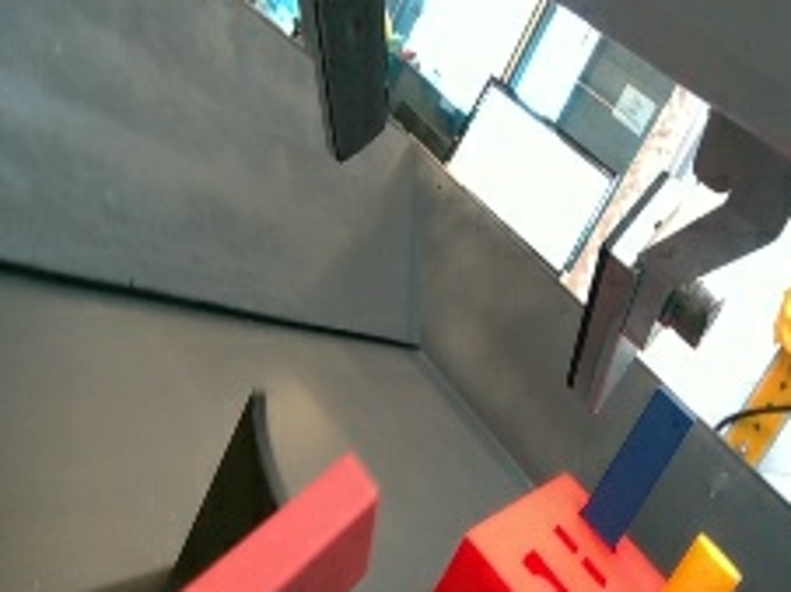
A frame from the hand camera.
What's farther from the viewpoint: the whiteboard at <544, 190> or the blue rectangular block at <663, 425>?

the whiteboard

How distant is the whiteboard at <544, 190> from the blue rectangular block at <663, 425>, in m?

approximately 2.158 m

